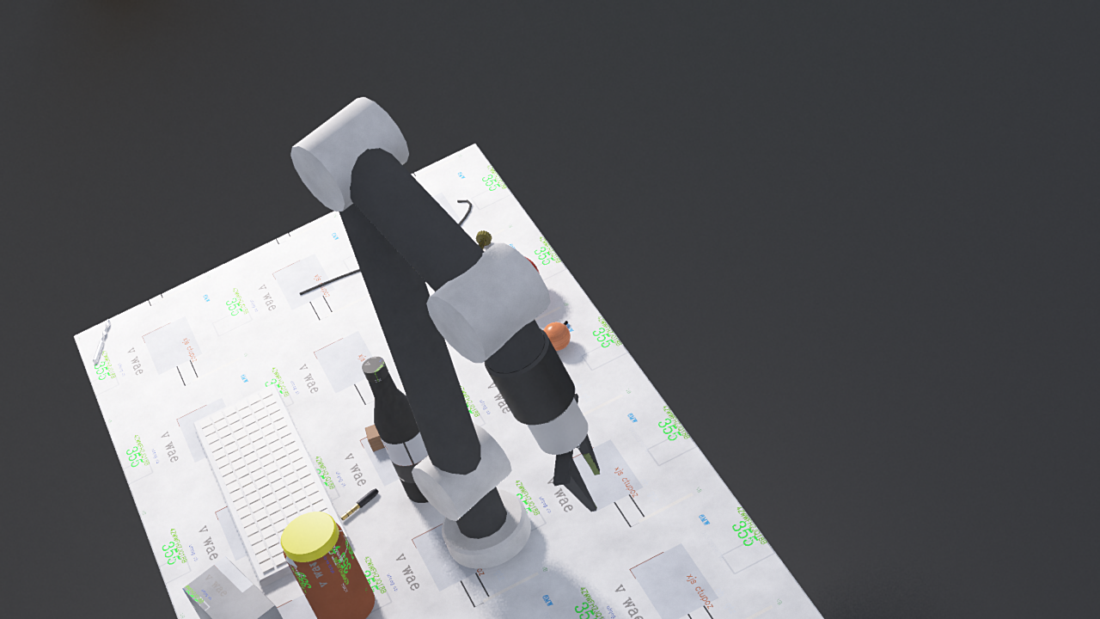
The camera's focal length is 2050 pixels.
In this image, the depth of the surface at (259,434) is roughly 288 cm.
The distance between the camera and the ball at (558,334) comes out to 284 cm.
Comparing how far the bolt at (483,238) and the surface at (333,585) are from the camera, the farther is the bolt at (483,238).
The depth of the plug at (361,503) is 273 cm.
